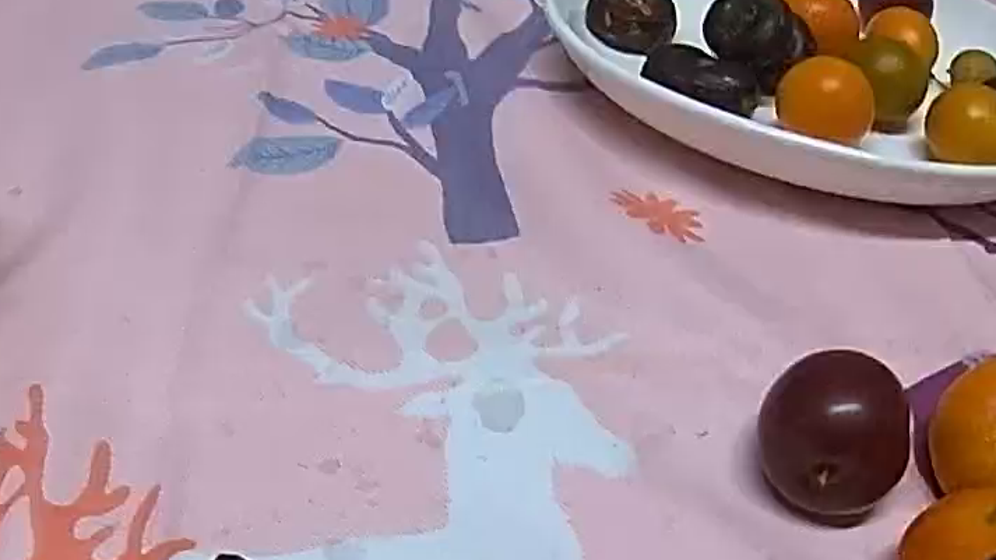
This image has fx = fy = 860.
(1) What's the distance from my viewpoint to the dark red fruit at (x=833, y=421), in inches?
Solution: Its depth is about 7.5 in.
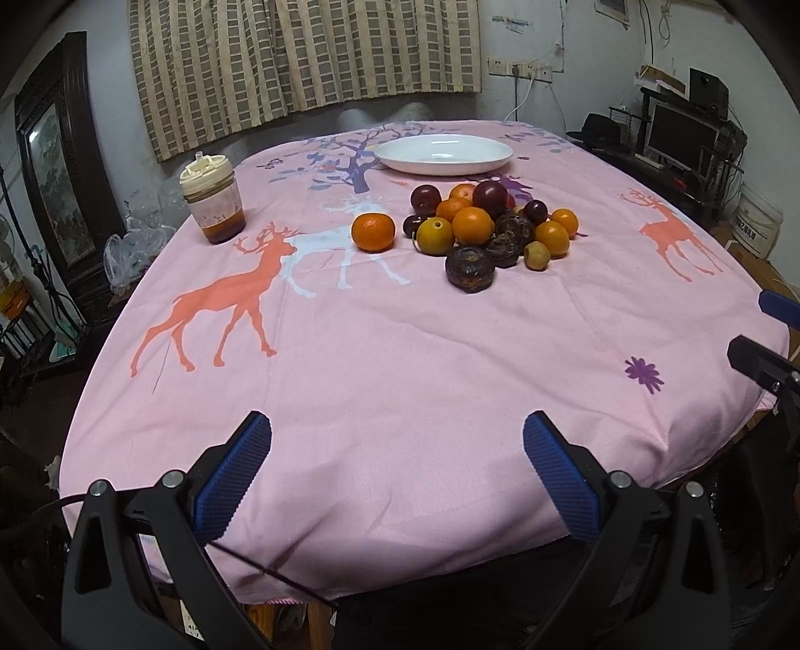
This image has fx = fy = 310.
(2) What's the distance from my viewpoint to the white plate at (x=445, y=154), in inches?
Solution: Its depth is about 21.4 in.
